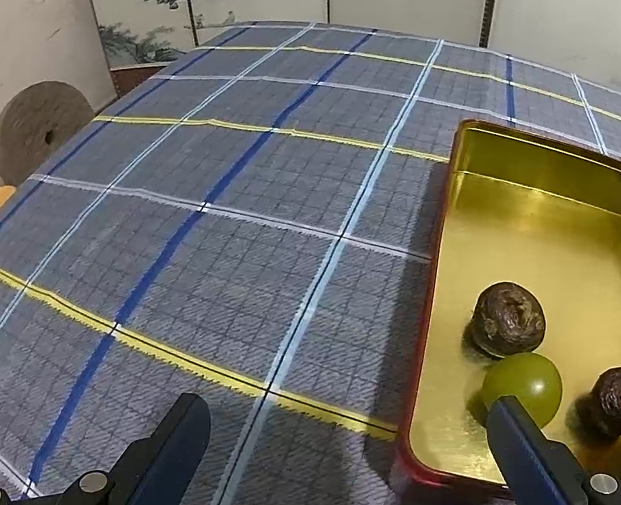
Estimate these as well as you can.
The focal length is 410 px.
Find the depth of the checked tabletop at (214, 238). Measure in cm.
Around 26.0 centimeters.
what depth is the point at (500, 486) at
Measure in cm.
Around 10.4 centimeters.
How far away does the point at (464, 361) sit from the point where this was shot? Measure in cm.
Around 18.8 centimeters.
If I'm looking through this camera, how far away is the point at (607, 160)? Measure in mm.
Around 230 millimeters.
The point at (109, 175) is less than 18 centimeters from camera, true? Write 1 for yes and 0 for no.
0
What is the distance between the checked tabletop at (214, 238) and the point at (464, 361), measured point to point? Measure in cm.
Around 17.1 centimeters.
